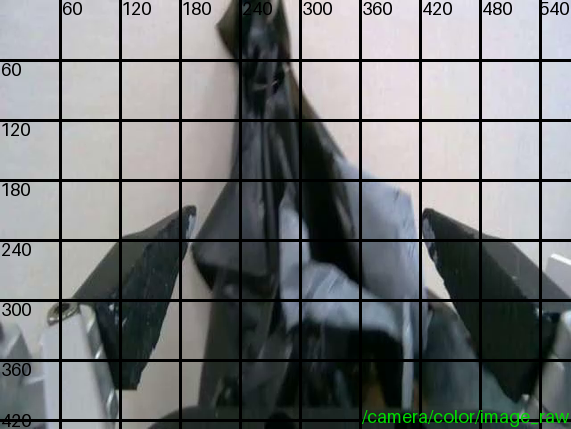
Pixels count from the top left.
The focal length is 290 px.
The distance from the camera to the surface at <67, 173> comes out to 22.4 cm.
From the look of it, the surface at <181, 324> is 31.0 cm from the camera.
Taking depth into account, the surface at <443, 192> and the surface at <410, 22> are 23.8 cm apart.
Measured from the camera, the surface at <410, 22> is 38.5 cm away.
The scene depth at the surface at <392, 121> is 41.0 cm.
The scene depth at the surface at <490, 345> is 8.8 cm.
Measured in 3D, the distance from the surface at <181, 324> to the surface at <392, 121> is 34.1 cm.
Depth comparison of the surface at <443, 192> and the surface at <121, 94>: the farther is the surface at <443, 192>.
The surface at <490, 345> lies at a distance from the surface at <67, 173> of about 27.5 cm.
